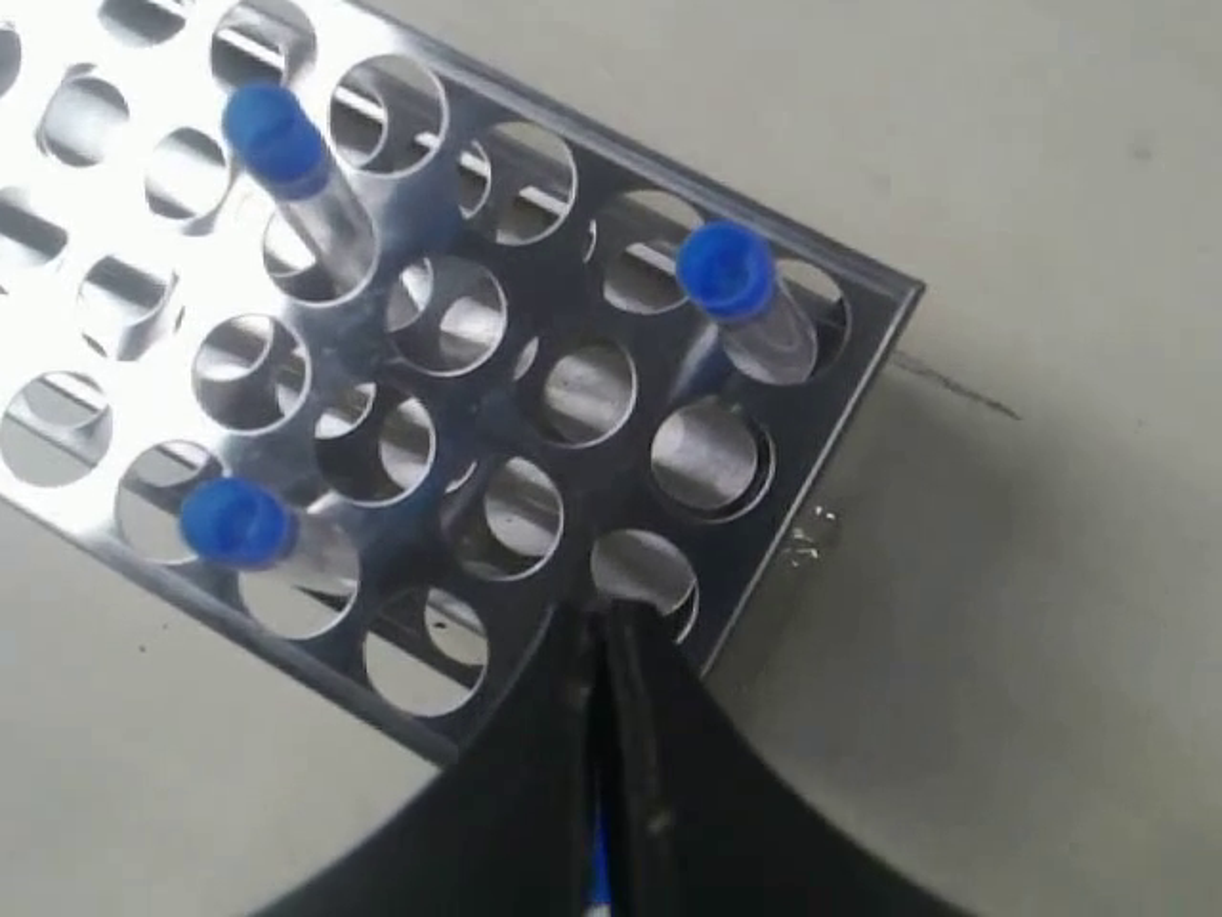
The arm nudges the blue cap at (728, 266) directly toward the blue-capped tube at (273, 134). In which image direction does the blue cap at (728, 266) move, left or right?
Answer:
left
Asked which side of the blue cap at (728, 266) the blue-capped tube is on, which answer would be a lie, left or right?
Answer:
right
